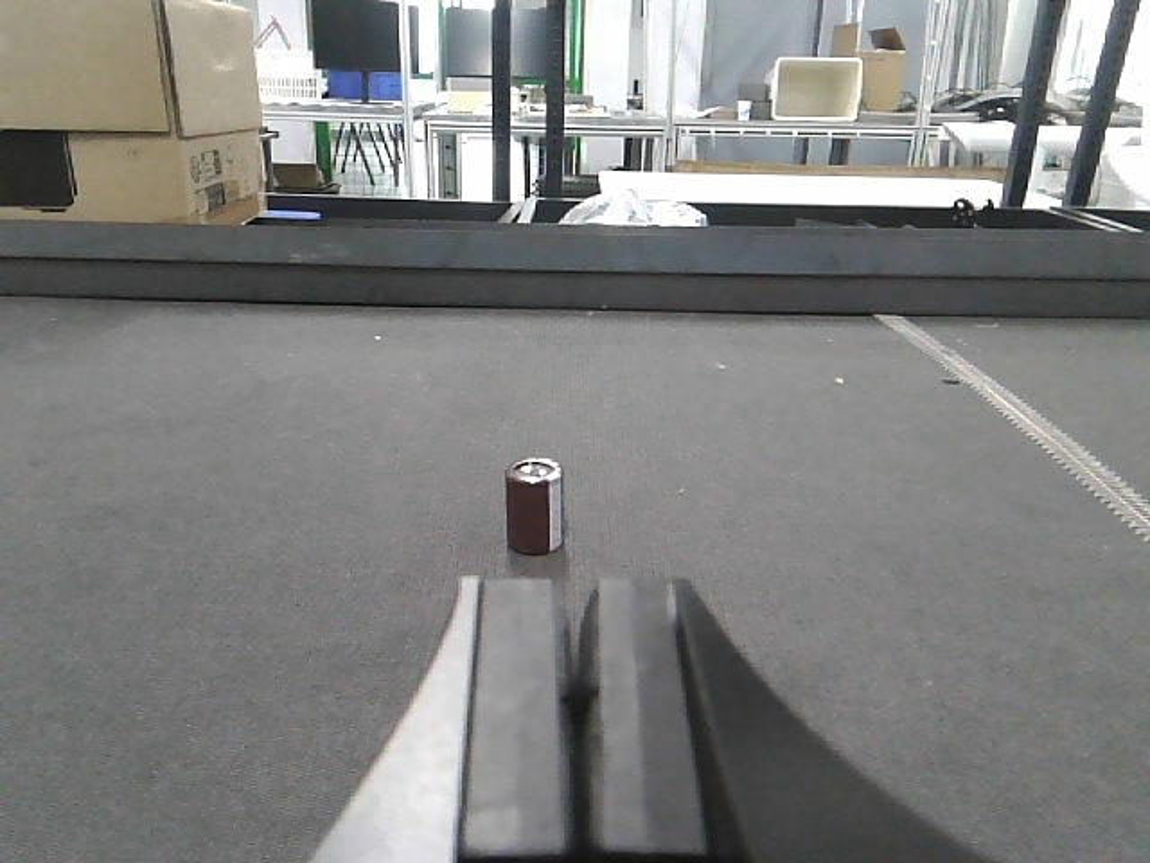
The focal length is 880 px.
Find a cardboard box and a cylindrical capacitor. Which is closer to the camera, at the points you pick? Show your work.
Cardboard box: pixel (133, 178), depth: about 91.0 cm
Cylindrical capacitor: pixel (532, 477), depth: about 44.4 cm
Comparison: 44.4 < 91.0
Closer to the camera: cylindrical capacitor
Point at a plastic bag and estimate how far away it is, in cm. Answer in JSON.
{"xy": [620, 207], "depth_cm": 167.0}
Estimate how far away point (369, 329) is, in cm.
83.1
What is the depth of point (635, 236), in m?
0.896
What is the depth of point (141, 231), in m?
0.885
